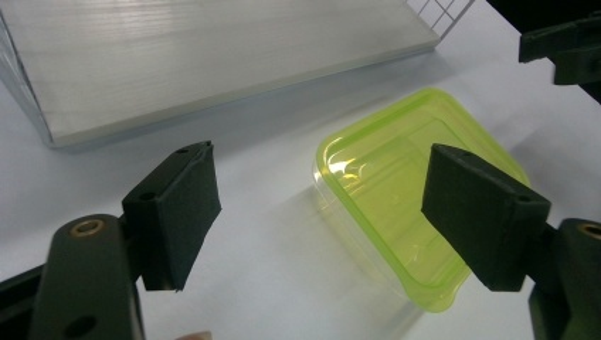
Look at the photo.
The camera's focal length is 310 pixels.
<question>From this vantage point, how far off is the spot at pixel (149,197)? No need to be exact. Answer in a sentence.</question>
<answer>It's 72 millimeters away.</answer>
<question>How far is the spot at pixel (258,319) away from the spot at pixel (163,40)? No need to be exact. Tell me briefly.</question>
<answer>About 207 millimeters apart.</answer>
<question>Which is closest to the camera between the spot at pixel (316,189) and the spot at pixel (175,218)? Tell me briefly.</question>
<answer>Closer: the spot at pixel (175,218)</answer>
